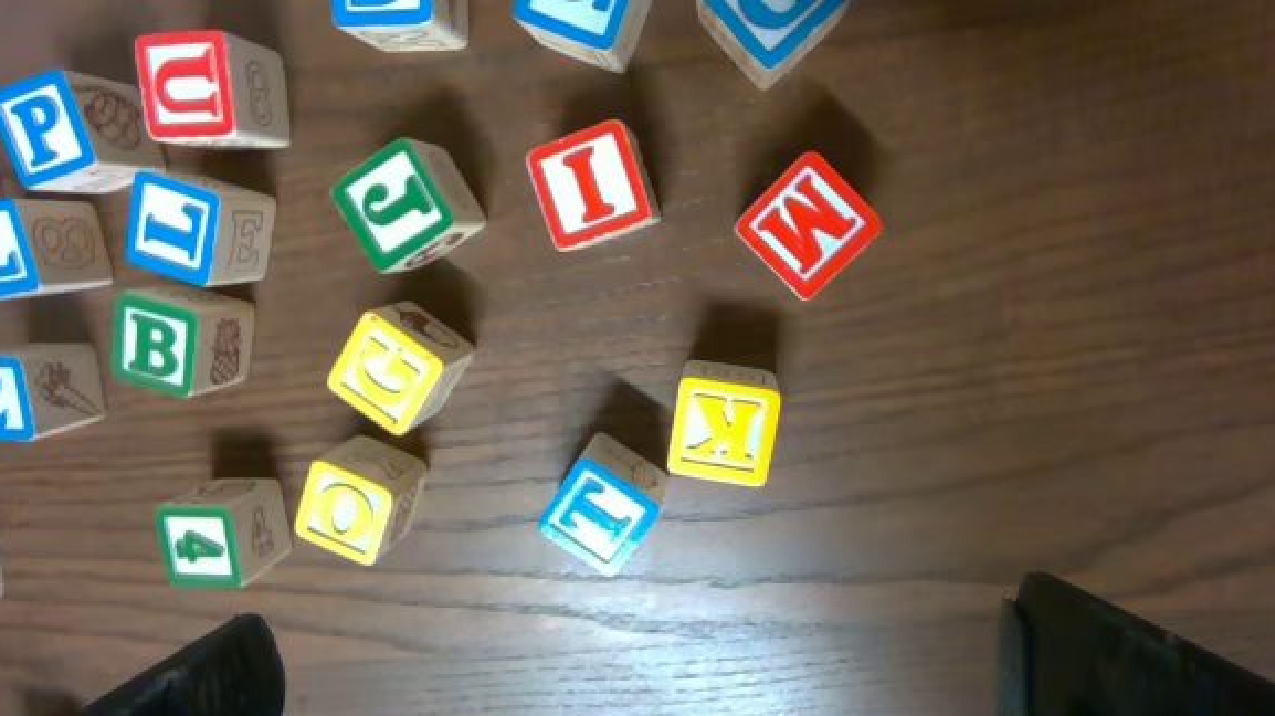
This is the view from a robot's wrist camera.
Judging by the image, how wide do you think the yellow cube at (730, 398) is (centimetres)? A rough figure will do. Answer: About 3 cm.
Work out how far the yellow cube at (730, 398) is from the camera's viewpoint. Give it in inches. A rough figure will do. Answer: About 8 in.
